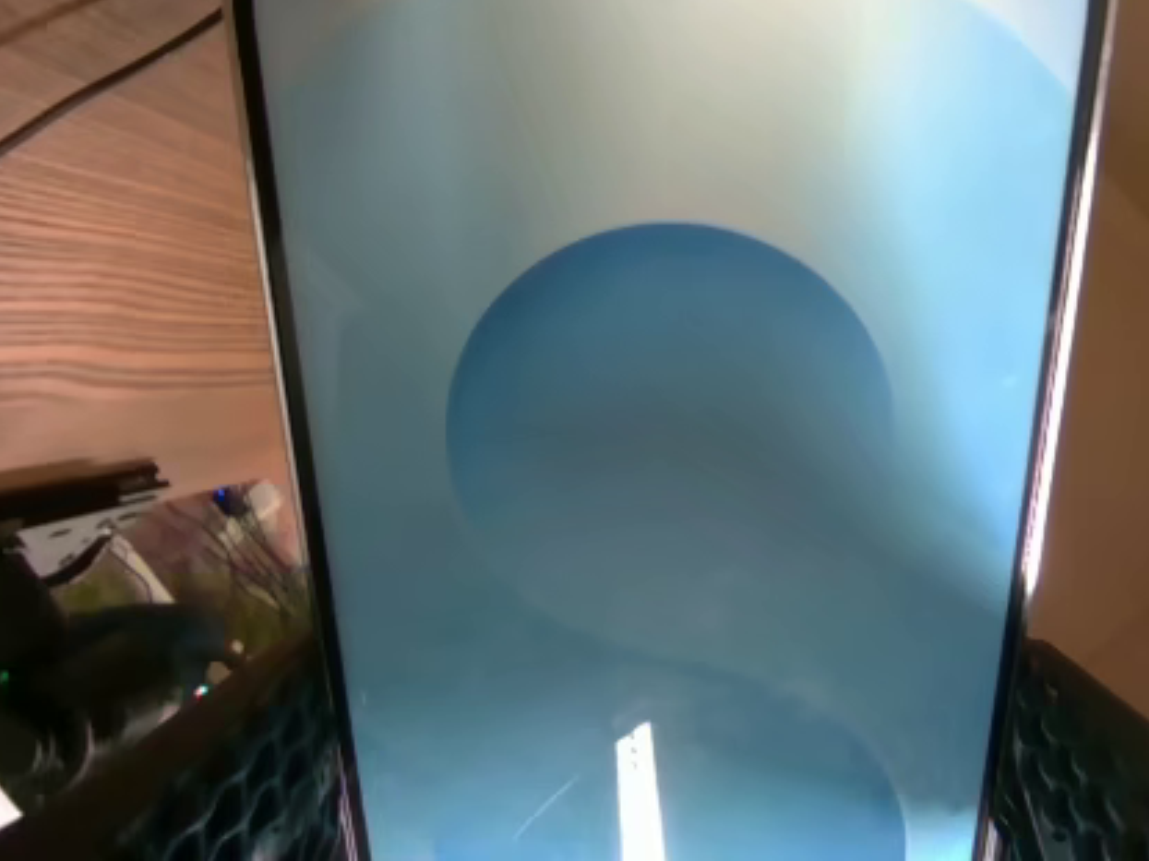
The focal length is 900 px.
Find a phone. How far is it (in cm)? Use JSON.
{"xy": [671, 128], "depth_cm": 7.2}
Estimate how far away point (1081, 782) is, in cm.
7.8
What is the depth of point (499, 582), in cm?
8.3
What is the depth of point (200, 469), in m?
0.68
